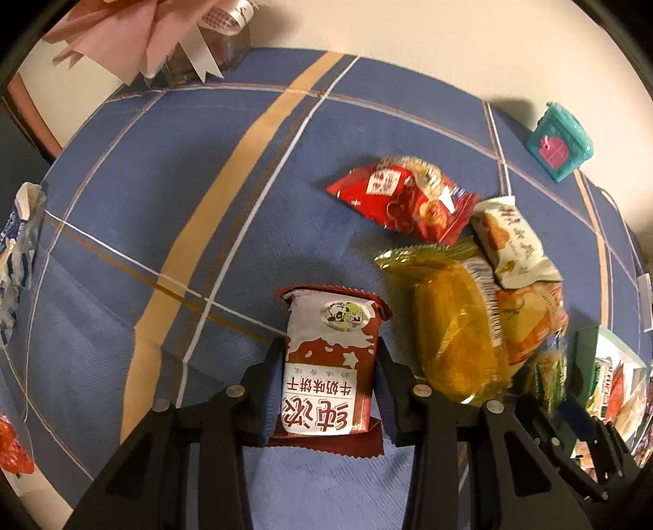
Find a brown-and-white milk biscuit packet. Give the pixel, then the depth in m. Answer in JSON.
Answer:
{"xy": [331, 351], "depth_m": 0.100}

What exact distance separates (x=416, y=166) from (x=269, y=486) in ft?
0.697

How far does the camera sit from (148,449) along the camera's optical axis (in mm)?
47

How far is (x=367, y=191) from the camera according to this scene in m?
0.141

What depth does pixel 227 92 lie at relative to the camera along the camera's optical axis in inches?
8.29

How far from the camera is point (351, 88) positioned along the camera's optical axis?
0.216 metres

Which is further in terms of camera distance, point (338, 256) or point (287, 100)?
point (287, 100)

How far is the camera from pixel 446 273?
113 millimetres

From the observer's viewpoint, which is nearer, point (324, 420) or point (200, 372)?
point (324, 420)

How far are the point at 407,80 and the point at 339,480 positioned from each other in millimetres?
407

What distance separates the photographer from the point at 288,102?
0.666ft

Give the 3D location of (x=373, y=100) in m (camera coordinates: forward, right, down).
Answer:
(0.210, 0.050, -0.189)

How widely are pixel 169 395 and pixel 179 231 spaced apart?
4.46 inches

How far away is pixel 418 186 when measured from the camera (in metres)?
0.130

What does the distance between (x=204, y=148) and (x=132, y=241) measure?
0.334ft

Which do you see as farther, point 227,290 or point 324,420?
point 227,290

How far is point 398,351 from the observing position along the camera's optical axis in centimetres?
14.1

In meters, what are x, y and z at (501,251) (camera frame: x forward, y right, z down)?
(0.137, 0.118, -0.019)
